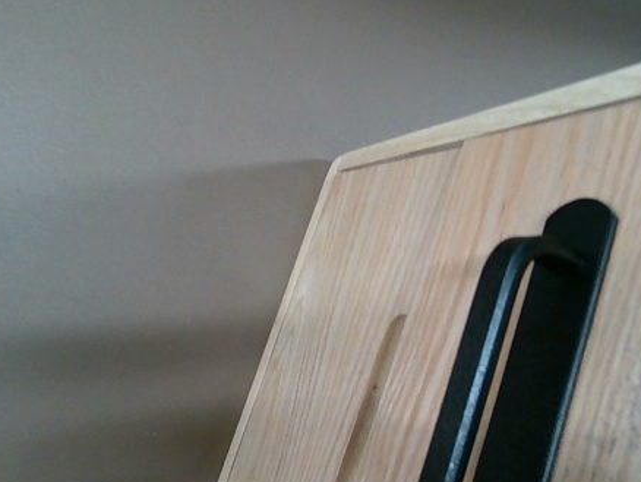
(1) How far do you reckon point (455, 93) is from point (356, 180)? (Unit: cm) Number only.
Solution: 17.1
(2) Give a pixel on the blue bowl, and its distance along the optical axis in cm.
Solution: Not visible.
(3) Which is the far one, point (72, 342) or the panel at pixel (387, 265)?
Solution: point (72, 342)
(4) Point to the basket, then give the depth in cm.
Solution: Not in the image.
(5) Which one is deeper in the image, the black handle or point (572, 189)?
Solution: point (572, 189)
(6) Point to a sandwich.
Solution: No sandwich in view.
